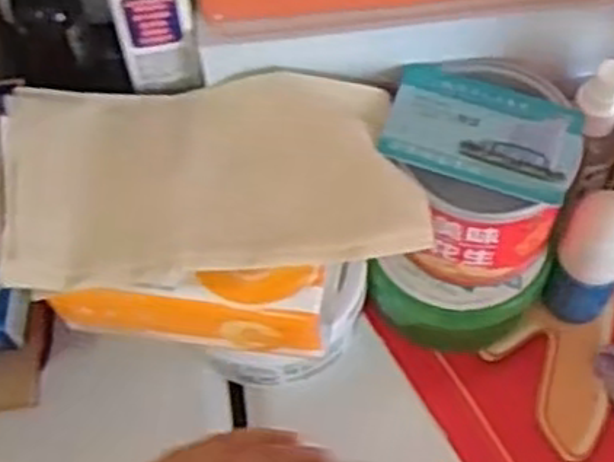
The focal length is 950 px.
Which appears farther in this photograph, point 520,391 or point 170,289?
point 520,391

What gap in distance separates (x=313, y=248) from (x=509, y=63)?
0.431 feet

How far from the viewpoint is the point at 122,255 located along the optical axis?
1.330 feet

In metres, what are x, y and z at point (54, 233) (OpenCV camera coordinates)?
(-0.100, 0.002, 0.401)

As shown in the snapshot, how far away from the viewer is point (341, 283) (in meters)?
0.458

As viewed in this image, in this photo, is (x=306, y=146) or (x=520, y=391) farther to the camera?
(x=520, y=391)

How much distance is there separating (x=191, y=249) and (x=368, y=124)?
0.317ft

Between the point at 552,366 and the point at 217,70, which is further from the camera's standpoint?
the point at 552,366

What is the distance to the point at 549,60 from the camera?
17.66 inches

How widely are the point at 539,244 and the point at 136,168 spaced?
0.189m

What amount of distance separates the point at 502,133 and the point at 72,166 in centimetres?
18.5

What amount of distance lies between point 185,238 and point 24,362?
11.9 centimetres

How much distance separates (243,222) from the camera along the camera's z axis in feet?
1.335

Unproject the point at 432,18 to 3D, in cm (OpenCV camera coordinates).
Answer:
(5.7, -9.5, 42.8)

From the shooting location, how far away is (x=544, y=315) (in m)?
0.510

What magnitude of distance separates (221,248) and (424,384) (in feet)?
0.502

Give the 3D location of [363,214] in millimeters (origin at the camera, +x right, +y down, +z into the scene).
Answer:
(24, -7, 403)

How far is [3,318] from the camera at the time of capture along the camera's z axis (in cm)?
43.0

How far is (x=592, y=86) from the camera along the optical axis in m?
0.429

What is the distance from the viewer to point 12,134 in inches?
16.18

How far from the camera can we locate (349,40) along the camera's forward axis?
0.431 m
